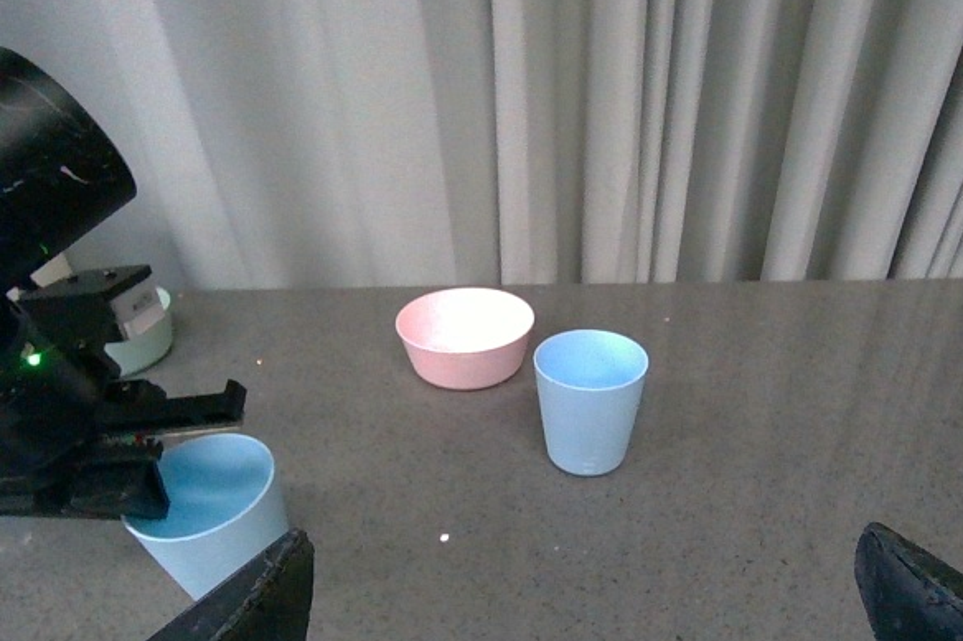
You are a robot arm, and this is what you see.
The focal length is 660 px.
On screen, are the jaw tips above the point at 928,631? Yes
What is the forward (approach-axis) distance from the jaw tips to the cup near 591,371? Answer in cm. 35.2 centimetres
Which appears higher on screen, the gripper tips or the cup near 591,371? The cup near 591,371
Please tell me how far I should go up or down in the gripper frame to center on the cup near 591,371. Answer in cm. 15.7 centimetres down
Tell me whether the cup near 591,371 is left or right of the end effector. Right
